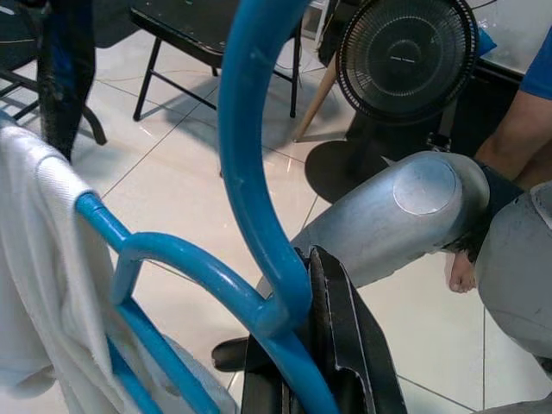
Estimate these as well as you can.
how far apart the point at 98,149 and the black floor fan at 405,61
A rough figure will do.
Answer: 87 centimeters
The point at 210,351 further away than the point at 98,149?
Answer: No
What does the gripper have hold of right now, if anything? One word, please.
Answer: Hanger
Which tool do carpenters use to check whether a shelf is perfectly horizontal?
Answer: A spirit level
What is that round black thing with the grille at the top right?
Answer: An electric fan
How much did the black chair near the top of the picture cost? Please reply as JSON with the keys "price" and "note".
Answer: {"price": null, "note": "The photo doesn't show what the chair cost."}
Range to the point at 327,281? A rough figure will do.
Answer: 8 centimeters
How much distance separates the camera from the black floor fan at 405,61? A rough figure will do.
Answer: 85 centimeters
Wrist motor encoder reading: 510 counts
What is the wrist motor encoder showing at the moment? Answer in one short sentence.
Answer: The wrist motor encoder reads 510 counts.
